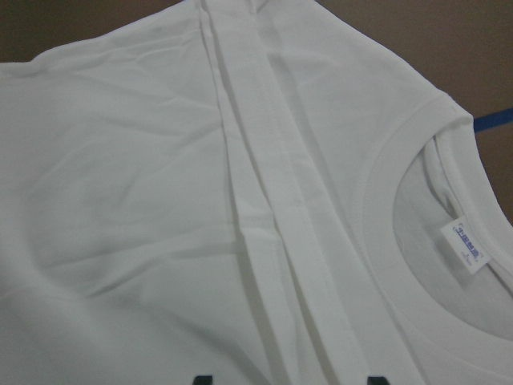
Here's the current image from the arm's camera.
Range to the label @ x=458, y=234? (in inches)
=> About 9.2 in from the camera.
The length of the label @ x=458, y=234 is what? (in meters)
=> Somewhere around 0.032 m.
